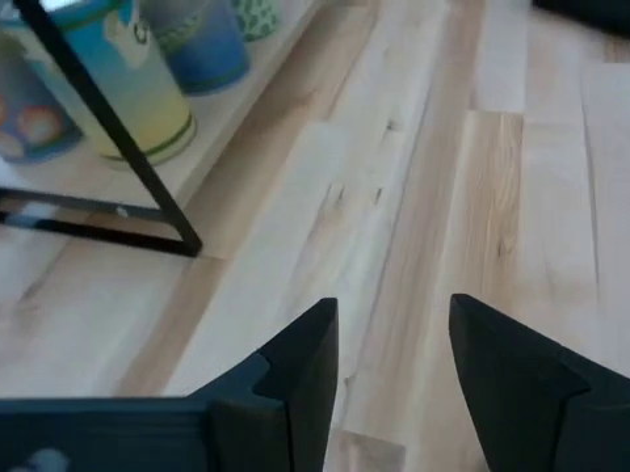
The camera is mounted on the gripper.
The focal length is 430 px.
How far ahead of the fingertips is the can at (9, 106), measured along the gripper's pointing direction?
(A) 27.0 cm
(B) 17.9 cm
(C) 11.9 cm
B
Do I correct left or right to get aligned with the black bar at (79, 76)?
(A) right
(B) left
B
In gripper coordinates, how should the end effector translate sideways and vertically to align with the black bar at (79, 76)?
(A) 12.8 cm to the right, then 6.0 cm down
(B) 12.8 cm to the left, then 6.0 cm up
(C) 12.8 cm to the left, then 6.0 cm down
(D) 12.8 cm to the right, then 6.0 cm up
B
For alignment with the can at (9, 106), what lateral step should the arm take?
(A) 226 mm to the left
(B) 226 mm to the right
A
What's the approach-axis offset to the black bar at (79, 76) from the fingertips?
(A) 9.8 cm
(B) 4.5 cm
A
